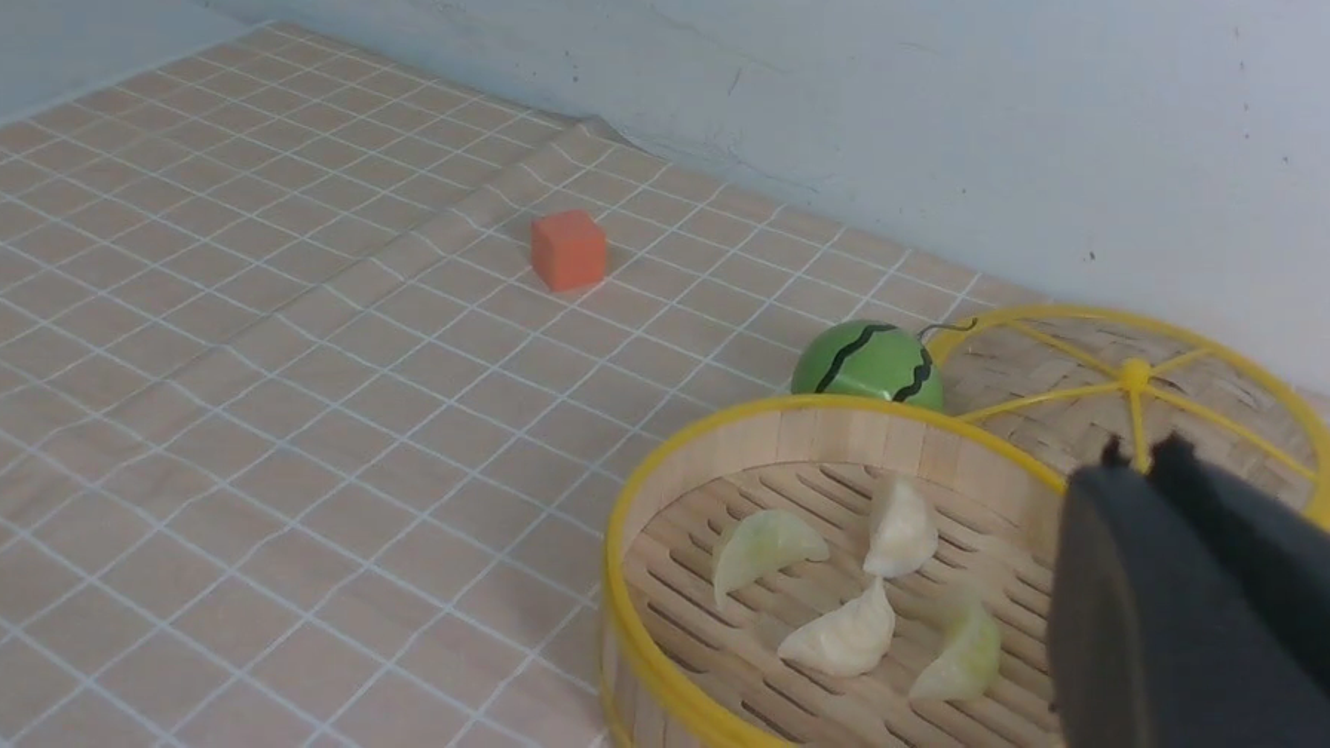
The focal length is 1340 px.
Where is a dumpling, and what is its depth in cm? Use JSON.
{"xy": [839, 641], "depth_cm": 54.7}
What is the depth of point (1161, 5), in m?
0.756
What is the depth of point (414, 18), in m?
1.130
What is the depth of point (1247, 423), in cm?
71.1
